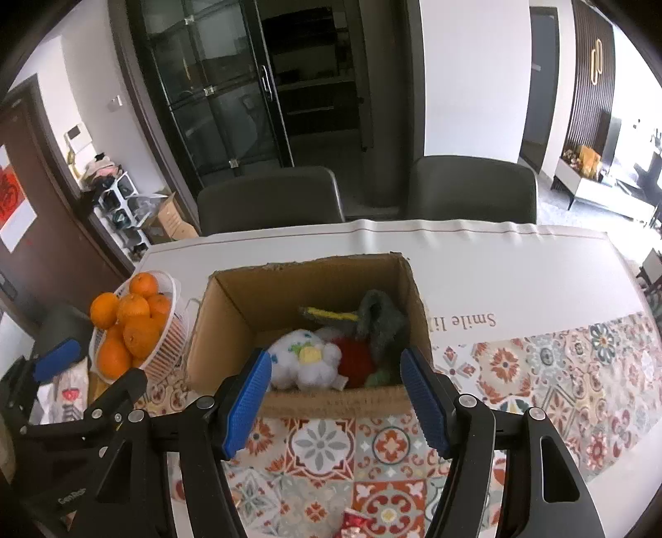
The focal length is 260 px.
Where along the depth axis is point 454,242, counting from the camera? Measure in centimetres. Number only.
48
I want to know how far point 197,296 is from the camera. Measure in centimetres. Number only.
48
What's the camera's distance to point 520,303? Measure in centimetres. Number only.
37
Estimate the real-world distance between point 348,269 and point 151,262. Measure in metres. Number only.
0.62
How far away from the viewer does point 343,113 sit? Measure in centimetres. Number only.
252
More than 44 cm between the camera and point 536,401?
no
